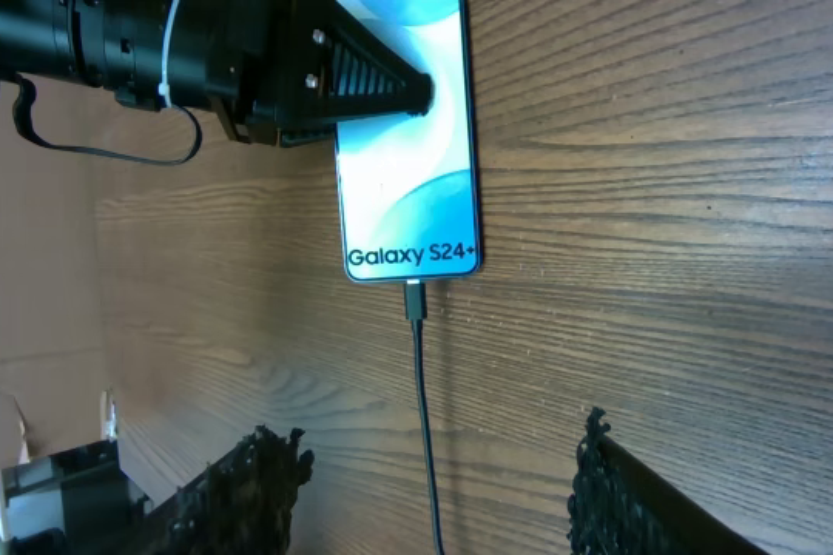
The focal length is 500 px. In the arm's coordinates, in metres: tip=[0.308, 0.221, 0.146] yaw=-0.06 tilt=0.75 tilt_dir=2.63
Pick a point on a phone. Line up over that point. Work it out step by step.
Phone: pixel (406, 156)
Going straight down, the gripper lands at: (678, 324)
Gap right in the image ≈ -0.143 m
Gap up in the image ≈ 0.078 m
Image right, in the arm's axes = (cos(yaw), sin(yaw)) = (cos(-0.06), sin(-0.06)) = (0.998, -0.060)
Image up, in the arm's axes = (-sin(yaw), cos(yaw)) = (0.060, 0.998)
Move = gap right * image right + gap up * image up = -0.143 * (0.998, -0.060) + 0.078 * (0.060, 0.998) = (-0.138, 0.086) m
Goal = tip + move = (0.308, 0.221) + (-0.138, 0.086) = (0.170, 0.307) m
Length of the move = sqrt((-0.138)^2 + 0.086^2) = 0.163 m
Lined up before moving (within 0.02 m)? 0.163 >= 0.02, so no
